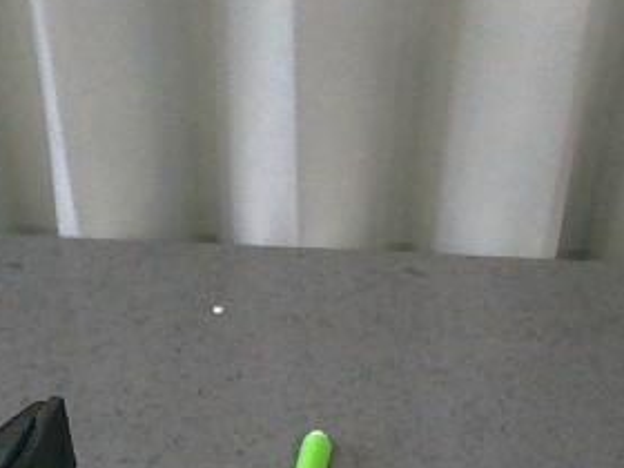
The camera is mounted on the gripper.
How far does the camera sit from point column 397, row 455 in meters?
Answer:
~0.472 m
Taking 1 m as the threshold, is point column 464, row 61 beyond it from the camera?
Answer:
no
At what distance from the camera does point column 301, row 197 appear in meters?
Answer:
~0.620 m
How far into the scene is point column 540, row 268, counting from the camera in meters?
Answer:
~0.638 m
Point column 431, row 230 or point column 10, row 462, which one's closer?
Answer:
point column 10, row 462
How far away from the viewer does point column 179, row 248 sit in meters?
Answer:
~0.651 m
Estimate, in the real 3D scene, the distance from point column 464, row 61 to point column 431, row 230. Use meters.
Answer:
~0.138 m
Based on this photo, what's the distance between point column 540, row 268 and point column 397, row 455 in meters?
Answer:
~0.224 m
